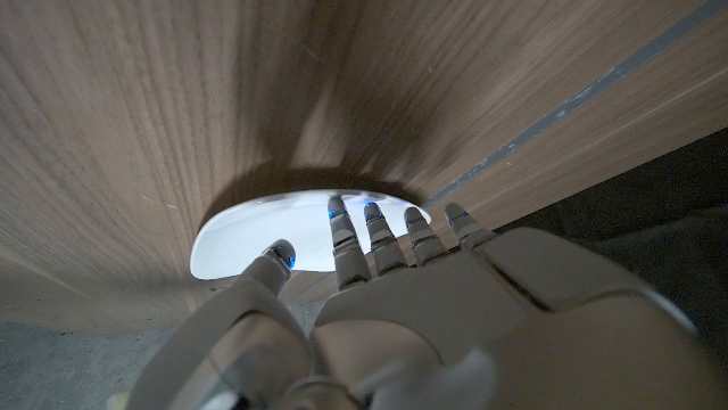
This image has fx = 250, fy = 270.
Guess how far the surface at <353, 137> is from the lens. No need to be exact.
6 in

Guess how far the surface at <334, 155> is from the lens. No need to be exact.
7 in

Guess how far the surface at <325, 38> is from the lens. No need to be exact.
4 in

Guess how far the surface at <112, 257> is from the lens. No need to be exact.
10 in

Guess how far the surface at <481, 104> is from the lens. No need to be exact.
6 in

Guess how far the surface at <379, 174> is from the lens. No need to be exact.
8 in

